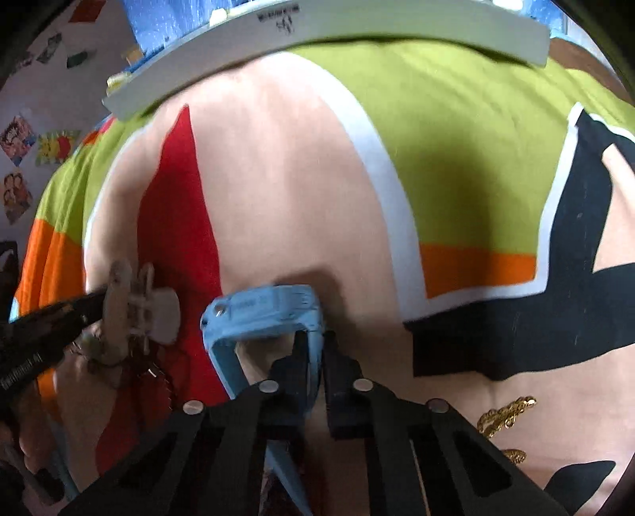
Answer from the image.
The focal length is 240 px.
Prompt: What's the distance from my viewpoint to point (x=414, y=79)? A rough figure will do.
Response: 9 centimeters

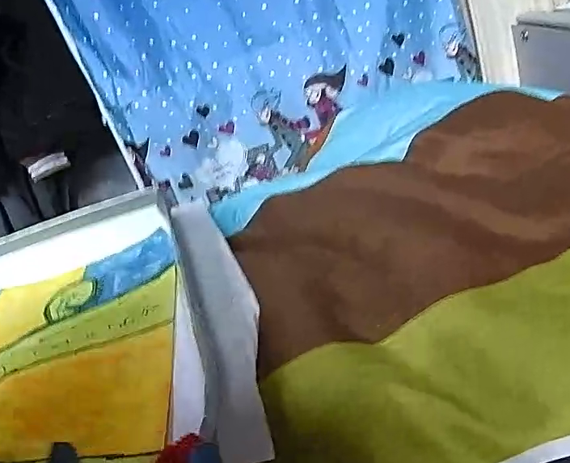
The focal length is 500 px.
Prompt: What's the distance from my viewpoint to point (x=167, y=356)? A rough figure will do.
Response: 23 centimeters

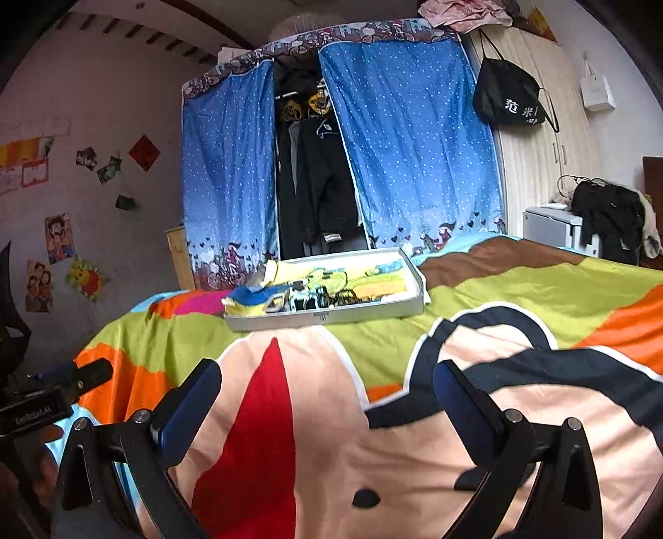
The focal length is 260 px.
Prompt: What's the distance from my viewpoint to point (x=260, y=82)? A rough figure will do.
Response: 92 centimeters

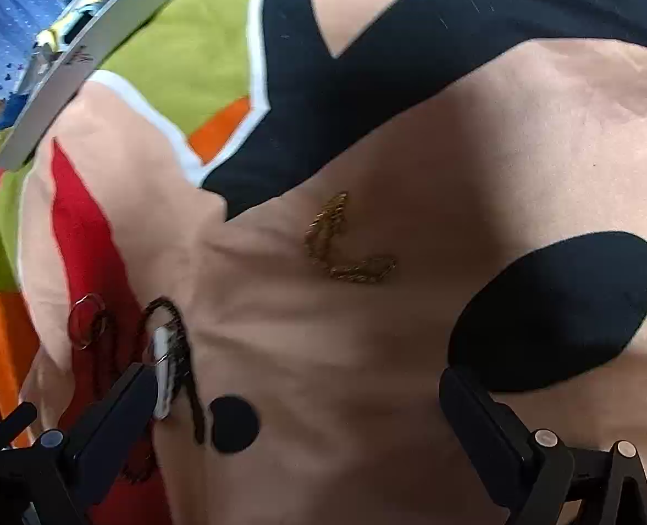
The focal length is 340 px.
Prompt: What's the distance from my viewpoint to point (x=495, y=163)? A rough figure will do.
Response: 12 centimeters

